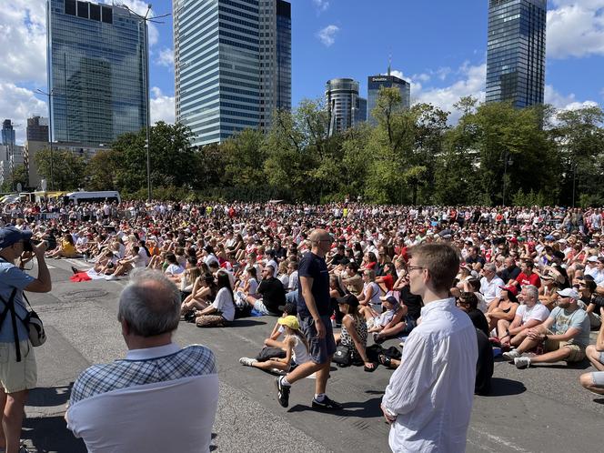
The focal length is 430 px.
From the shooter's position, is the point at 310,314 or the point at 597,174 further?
the point at 597,174

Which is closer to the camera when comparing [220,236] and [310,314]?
[310,314]

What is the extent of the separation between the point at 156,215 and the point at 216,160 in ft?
138

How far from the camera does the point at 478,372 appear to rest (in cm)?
514

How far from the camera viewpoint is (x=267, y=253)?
12.2m

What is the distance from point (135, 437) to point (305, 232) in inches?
630

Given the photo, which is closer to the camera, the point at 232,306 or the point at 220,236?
the point at 232,306

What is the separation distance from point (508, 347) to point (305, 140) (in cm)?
4982

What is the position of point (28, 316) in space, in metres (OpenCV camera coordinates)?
(-2.27, 0.74, 3.56)

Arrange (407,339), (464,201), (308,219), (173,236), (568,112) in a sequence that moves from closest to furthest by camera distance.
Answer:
1. (407,339)
2. (173,236)
3. (308,219)
4. (464,201)
5. (568,112)

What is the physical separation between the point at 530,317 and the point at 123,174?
199ft

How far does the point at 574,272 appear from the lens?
32.4 ft

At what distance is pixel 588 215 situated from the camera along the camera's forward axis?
1065 inches

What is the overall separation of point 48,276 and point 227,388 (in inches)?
94.8

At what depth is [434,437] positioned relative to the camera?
221 cm

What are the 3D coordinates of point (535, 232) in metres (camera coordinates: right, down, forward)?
(10.53, 0.27, 19.36)

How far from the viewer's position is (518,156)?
169 feet

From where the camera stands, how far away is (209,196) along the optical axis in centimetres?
5266

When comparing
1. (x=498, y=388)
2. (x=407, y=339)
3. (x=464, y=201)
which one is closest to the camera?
(x=407, y=339)

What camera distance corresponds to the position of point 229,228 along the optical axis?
19.2 metres

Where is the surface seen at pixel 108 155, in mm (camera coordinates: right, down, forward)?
(-29801, -11009, 66125)

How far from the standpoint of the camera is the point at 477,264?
11.0m

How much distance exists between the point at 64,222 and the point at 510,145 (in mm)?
46047
